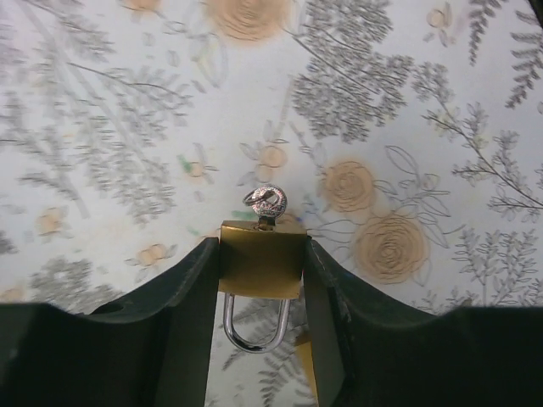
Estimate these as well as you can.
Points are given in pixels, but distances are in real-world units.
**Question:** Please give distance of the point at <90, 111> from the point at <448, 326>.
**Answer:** 19.0 cm

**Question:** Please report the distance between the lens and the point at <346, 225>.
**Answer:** 17.8 cm

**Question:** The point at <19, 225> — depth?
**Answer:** 19.0 cm

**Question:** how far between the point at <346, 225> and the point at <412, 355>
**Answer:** 13.8 cm

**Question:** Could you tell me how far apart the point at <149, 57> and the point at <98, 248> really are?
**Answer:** 10.8 cm

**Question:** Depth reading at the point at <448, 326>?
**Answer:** 3.5 cm

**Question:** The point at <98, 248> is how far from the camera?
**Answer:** 18.9 cm

